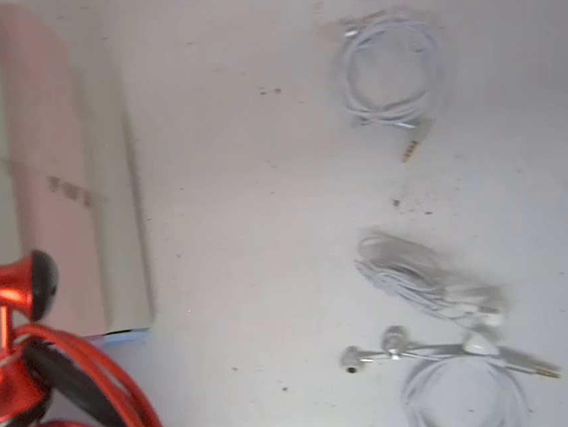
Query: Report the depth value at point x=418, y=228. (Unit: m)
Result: Looks like 0.346 metres.
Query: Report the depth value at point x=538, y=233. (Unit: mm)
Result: Close to 338 millimetres.
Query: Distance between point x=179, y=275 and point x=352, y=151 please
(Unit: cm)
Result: Somewhere around 15.7 centimetres.
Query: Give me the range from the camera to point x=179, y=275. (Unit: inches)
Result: 14.0 inches.
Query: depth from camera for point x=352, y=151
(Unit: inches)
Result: About 14.2 inches from the camera.
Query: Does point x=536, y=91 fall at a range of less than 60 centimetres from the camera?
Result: Yes
